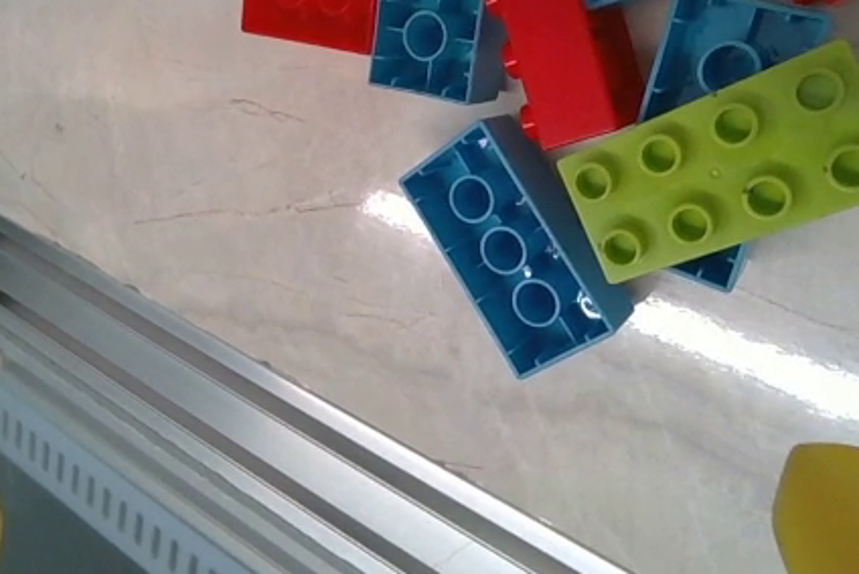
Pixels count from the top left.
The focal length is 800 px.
(1) To slide the thin lime green lego located at <791, 147> until it touches the blue lego brick located at <489, 197>, which way, left or right, must the thin lime green lego located at <791, 147> be pushed as seen in the image?
A) left B) right
Solution: A
(2) Putting the thin lime green lego located at <791, 147> and the blue lego brick located at <489, 197> in a lunchbox without changing their sideways order in the image, on which side does the thin lime green lego located at <791, 147> end up: right or left?
A) left B) right
Solution: B
